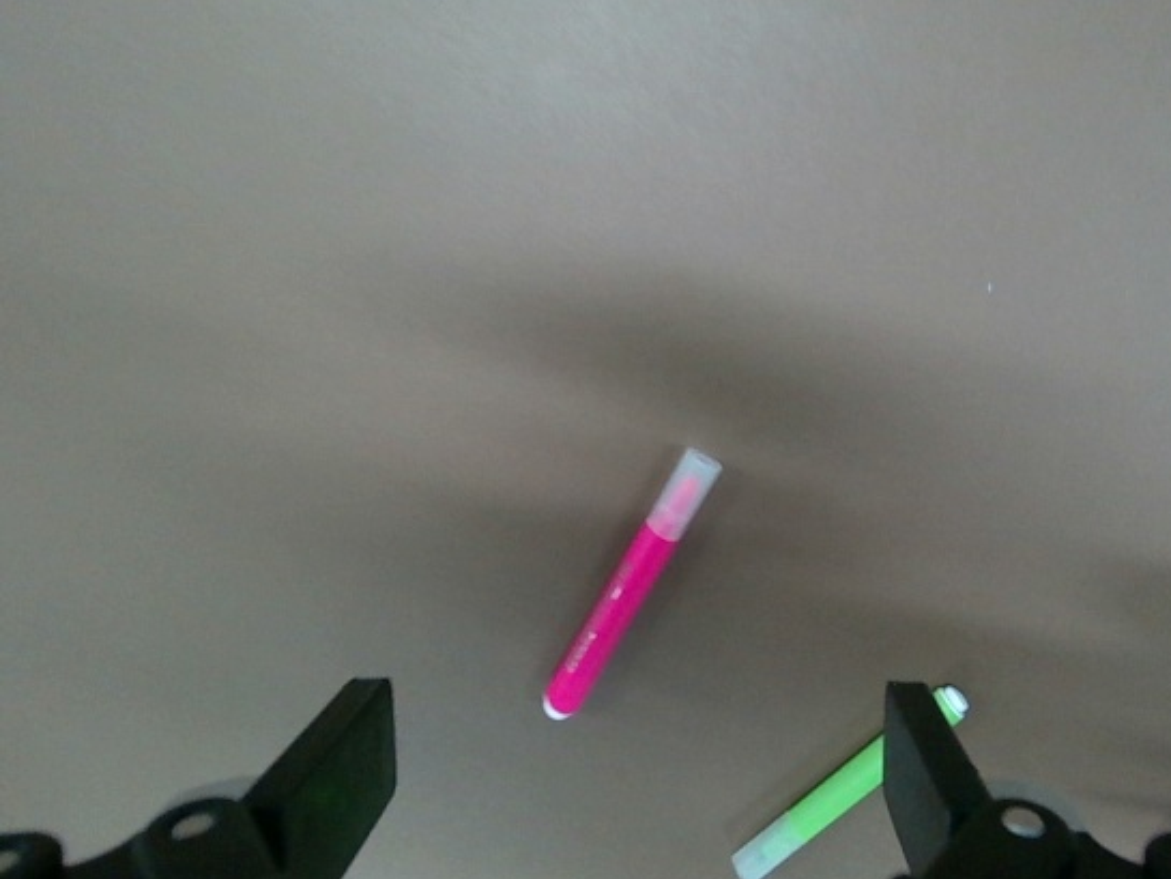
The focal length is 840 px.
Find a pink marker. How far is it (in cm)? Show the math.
Position in the image: (628, 585)
Edges: (552, 716), (706, 455)
Size in the image = sqrt((706 - 552)**2 + (716 - 455)**2) = 303 px
Real size ~ 13.0 cm
Distance from the camera = focal length * real size / size in the image = 840 * 13.0 / 303 = 36.0 cm
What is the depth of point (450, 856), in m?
0.38
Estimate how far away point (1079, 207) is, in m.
0.31
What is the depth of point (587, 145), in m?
0.30
